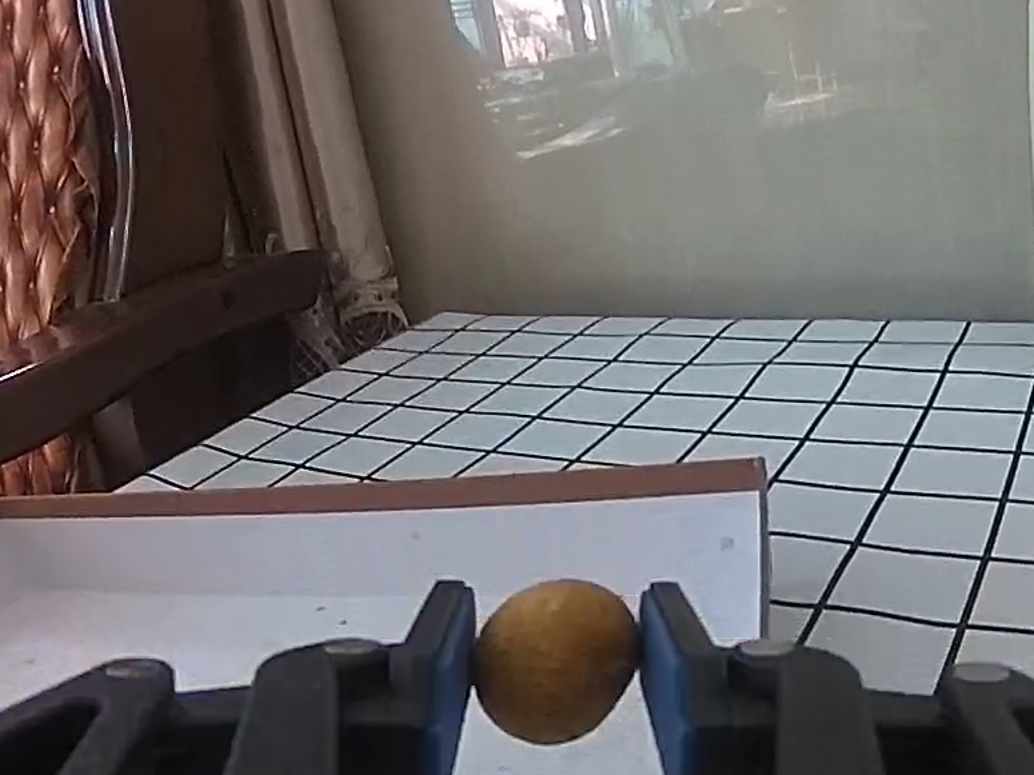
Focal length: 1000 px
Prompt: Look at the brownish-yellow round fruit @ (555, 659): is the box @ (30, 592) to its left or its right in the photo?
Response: left

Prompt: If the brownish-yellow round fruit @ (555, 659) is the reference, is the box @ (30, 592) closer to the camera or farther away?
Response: farther

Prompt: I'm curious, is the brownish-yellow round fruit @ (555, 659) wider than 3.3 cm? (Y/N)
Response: N

